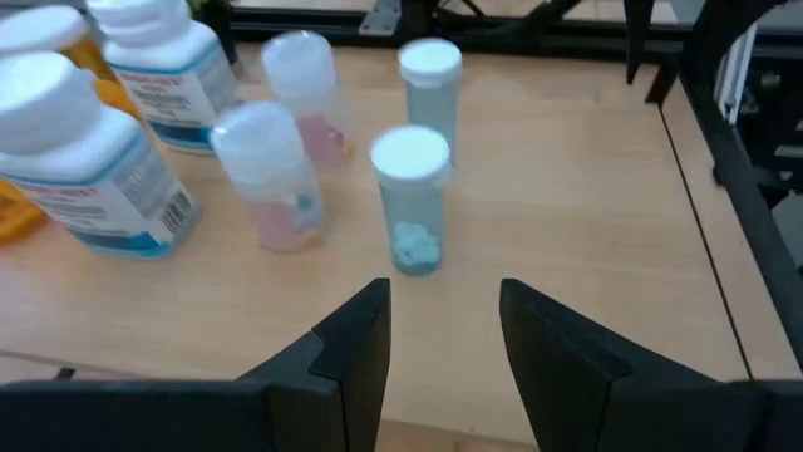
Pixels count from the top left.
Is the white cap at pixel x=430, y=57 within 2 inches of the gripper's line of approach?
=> nope
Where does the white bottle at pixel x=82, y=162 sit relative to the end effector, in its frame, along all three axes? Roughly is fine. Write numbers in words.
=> five inches to the left / one inch up / two inches forward
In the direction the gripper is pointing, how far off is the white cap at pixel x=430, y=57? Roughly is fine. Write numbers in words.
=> three inches
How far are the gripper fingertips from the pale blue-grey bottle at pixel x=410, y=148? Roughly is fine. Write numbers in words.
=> two inches
